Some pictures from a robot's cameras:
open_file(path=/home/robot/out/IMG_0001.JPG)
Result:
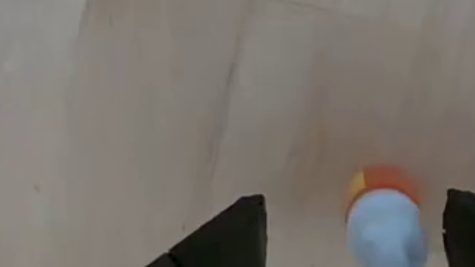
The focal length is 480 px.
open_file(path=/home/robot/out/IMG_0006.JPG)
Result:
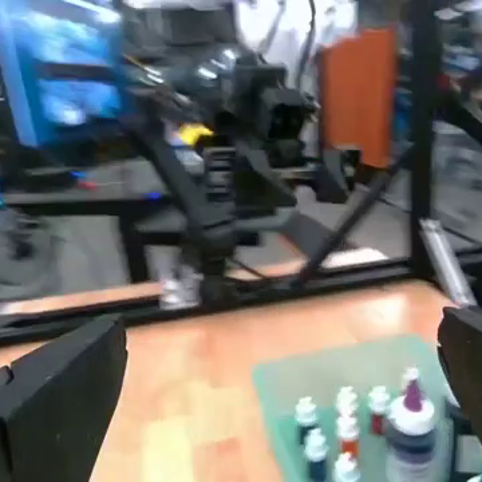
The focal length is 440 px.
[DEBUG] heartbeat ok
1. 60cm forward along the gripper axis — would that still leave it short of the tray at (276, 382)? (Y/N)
N
